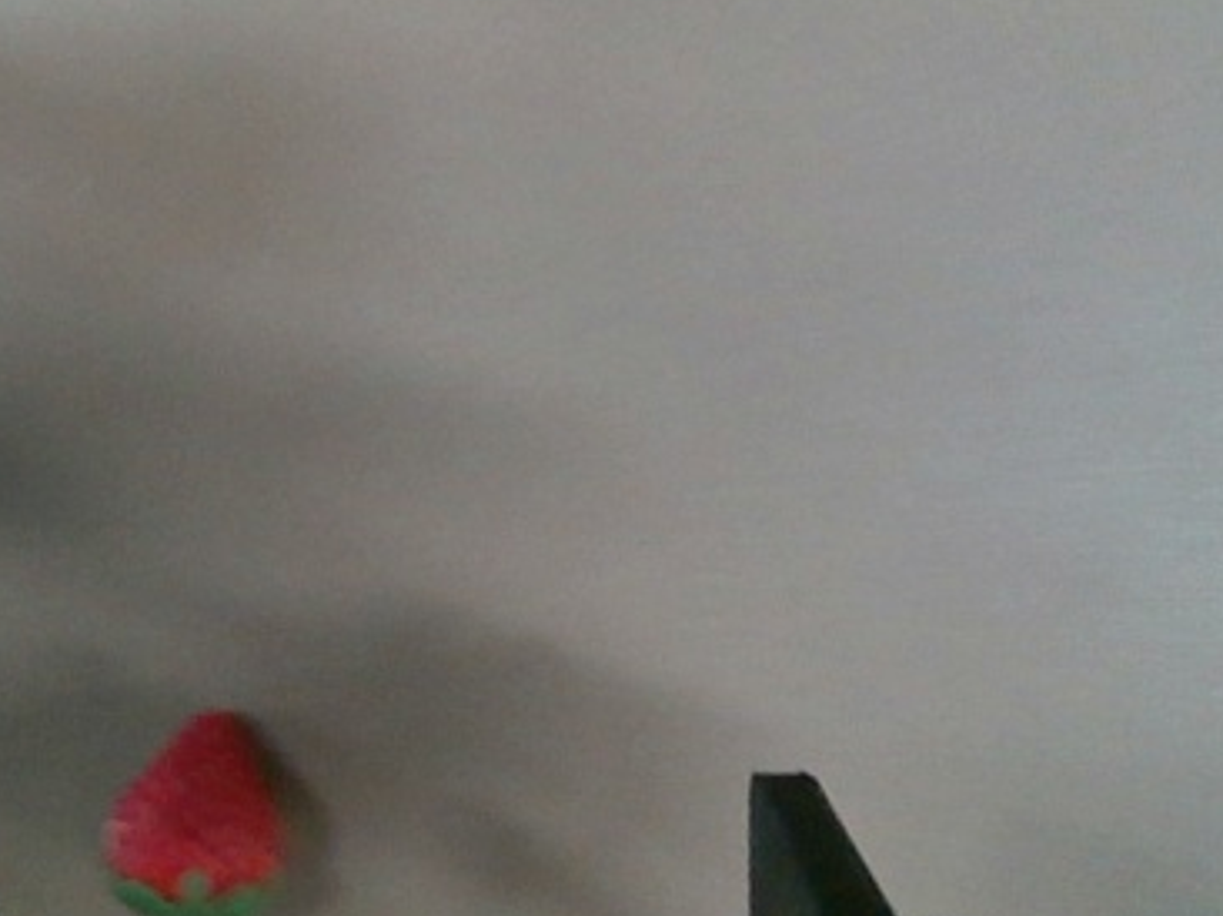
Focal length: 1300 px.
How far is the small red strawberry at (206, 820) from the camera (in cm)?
23.6
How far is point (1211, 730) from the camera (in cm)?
21.6
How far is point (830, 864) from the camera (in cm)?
12.4
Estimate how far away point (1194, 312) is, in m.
0.222
